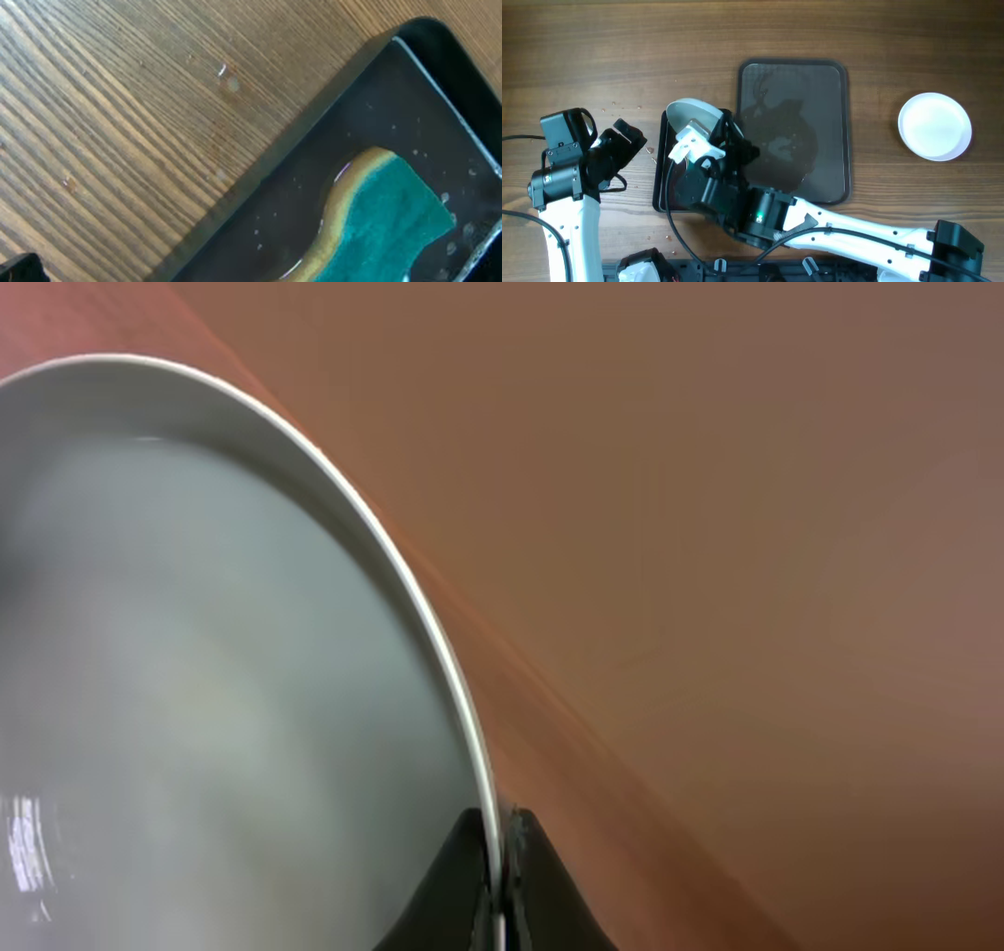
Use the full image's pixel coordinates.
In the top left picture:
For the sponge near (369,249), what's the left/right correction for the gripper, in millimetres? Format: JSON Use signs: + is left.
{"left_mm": -49}
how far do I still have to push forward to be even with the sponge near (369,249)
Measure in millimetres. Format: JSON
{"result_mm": 135}
